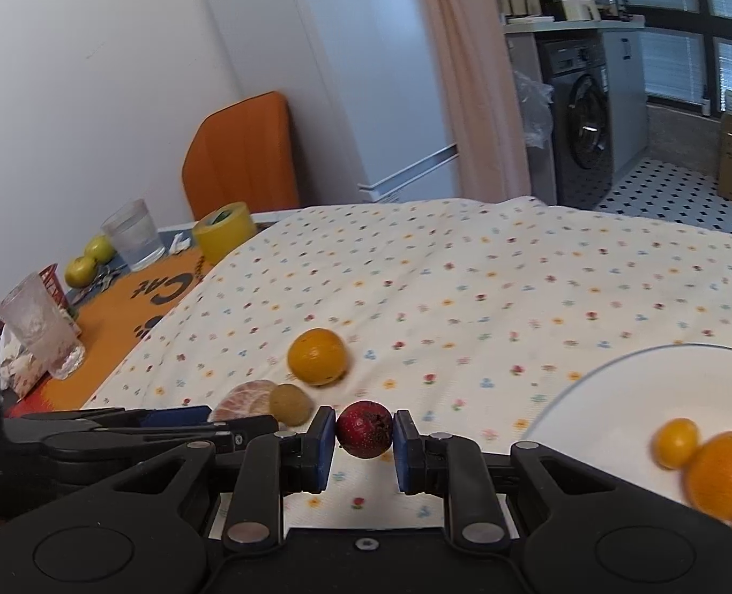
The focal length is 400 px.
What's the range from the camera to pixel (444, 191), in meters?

1.101m.

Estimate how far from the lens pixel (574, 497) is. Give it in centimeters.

6.0cm.

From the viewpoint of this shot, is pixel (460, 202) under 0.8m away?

Yes.

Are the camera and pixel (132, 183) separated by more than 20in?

Yes.

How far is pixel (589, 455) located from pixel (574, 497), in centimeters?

11.8cm.

